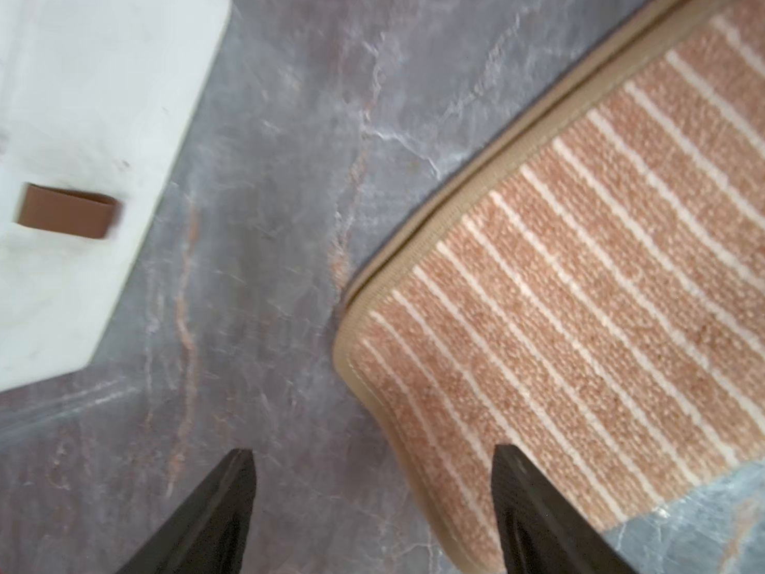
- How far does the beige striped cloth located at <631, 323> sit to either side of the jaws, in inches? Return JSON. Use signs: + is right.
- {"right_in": 3.6}
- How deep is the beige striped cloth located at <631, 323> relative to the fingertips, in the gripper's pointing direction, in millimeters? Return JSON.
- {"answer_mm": 41}
